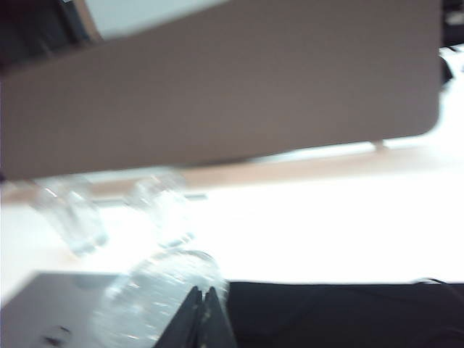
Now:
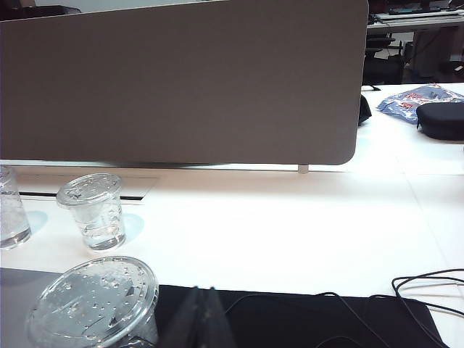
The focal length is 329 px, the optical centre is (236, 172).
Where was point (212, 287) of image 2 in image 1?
[289, 281]
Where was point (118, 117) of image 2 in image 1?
[176, 118]
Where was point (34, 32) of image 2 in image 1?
[91, 47]
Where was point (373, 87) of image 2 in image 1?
[451, 48]
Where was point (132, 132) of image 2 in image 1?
[191, 130]
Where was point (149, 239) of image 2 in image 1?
[218, 235]
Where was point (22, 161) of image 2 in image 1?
[98, 173]
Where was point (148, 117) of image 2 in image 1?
[204, 112]
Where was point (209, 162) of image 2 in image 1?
[271, 151]
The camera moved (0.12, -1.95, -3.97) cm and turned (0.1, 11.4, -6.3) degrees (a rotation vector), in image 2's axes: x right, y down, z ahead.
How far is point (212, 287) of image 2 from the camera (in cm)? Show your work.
Match in image 1: (289, 281)
Lens distortion: small
Without the rotation = (289, 281) rotated by (-0.1, -11.4, 6.3) degrees = (211, 282)
Parallax in y = 282 − 287 = -5 px, too small to triangulate
Depth ≈ 45.4 cm
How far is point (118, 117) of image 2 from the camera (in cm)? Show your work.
Match in image 1: (176, 118)
Lens distortion: small
Without the rotation = (176, 118) rotated by (-0.1, -11.4, 6.3) degrees = (112, 105)
Parallax in y = 105 − 117 = -12 px
Pixels from centre = 105 − 172 = -67 px
Depth = (focal length × move down − pixels from centre × move ahead) ÷ parallax = (329 × (-1.95) − (-67) × (-3.97)) ÷ (-12) = (-641.55 − 265.99) ÷ (-12) = -907.54 ÷ (-12) = 75.6 cm
